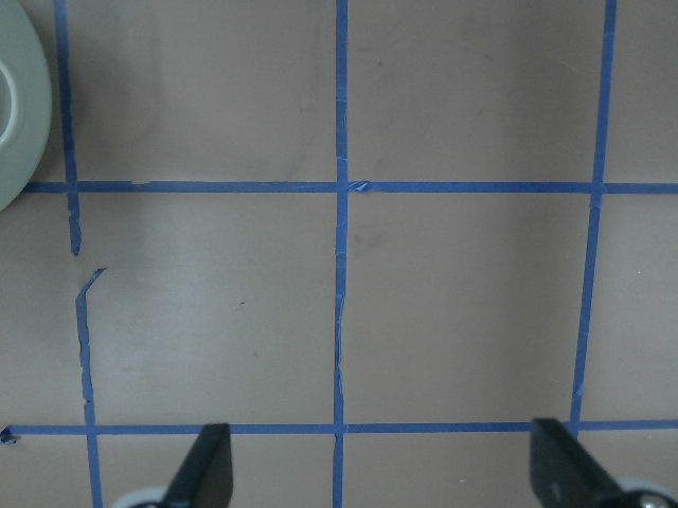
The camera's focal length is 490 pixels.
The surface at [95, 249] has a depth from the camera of 17.9in.
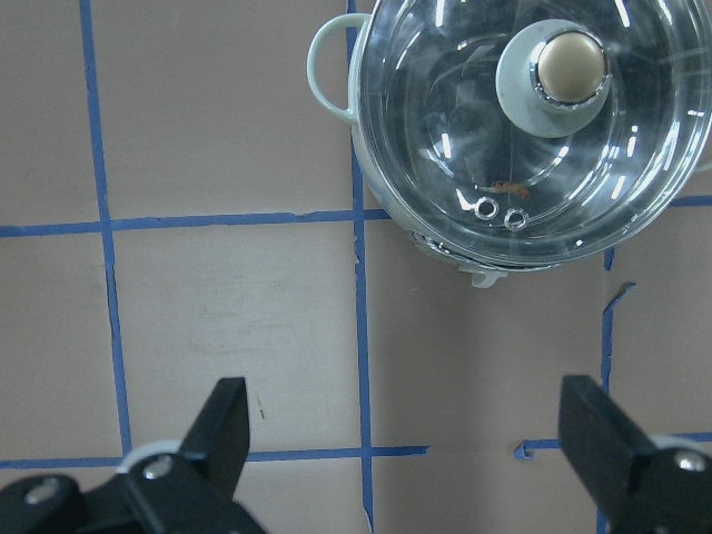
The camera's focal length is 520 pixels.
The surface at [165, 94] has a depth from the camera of 18.5in.
